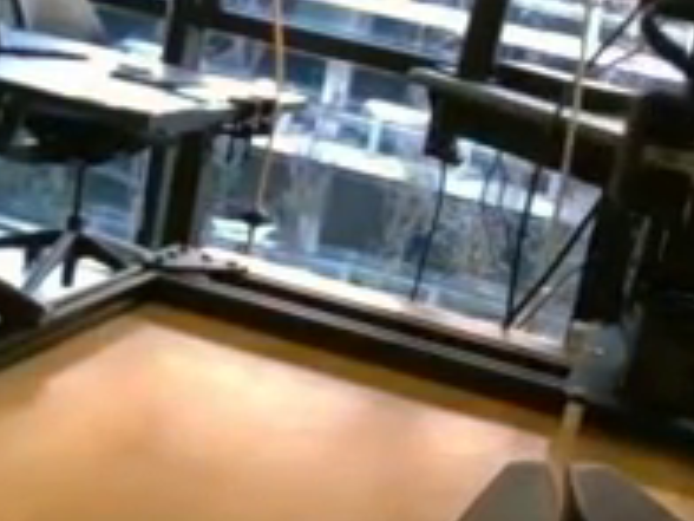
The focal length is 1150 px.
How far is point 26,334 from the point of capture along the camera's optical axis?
68.4 centimetres

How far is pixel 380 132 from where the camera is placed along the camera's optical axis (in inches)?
149.35

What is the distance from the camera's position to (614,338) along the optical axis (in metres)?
0.860

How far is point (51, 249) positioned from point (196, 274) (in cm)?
271.5

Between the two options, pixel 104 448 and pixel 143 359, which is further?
pixel 143 359

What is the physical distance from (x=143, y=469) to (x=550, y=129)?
81.1cm

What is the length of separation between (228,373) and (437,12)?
10.204ft

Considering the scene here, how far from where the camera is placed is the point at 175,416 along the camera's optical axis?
63.9 cm

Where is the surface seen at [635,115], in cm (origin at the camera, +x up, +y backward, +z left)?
(7.2, -56.8, -14.5)

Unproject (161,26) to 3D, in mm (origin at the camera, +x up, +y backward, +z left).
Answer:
(764, -3870, 601)

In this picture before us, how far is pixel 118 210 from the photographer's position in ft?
12.221

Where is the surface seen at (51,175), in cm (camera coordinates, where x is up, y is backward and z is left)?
(26.9, -379.8, 94.2)

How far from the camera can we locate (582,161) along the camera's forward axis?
123.0 cm

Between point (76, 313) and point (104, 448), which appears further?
point (76, 313)

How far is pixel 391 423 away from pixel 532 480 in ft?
1.967

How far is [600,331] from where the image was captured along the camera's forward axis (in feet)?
2.895

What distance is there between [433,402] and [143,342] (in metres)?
0.190

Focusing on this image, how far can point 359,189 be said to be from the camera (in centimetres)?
384.4

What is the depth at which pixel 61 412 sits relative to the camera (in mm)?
617

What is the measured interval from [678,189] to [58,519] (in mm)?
336
